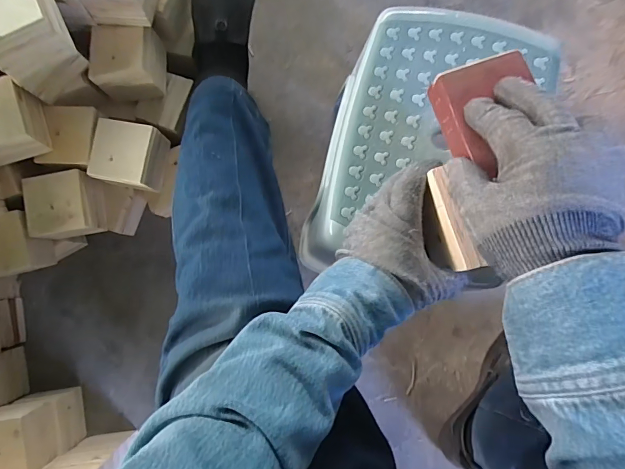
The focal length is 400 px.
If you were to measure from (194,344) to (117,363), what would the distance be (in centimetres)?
45.8

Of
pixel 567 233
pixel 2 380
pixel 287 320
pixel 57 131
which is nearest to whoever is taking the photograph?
pixel 567 233

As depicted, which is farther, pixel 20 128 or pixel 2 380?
pixel 2 380

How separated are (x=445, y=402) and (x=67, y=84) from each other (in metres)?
0.838

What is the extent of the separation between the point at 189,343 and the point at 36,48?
1.458 feet

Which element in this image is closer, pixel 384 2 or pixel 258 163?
pixel 258 163

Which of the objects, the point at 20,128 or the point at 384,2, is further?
the point at 384,2

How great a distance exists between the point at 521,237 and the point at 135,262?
0.686 m

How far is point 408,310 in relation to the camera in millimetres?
377

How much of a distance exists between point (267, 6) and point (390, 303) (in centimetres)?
70.9

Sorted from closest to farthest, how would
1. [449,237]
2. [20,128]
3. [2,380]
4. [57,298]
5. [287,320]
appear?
[287,320]
[449,237]
[20,128]
[2,380]
[57,298]

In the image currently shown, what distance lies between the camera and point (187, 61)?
0.713m

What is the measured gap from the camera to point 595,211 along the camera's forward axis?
10.62 inches

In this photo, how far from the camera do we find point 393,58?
1.558 ft

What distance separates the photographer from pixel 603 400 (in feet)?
0.790

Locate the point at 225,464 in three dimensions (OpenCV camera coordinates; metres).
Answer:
(-0.057, 0.148, 0.255)

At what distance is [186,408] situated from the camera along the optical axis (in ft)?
0.909

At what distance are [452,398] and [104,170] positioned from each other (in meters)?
0.703

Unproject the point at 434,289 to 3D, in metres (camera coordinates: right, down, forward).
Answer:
(0.110, 0.051, 0.383)

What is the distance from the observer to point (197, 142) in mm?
566

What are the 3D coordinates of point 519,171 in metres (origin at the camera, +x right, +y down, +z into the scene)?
(0.132, -0.041, 0.276)

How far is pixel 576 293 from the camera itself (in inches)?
9.91

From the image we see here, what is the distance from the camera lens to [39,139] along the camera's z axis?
603 mm
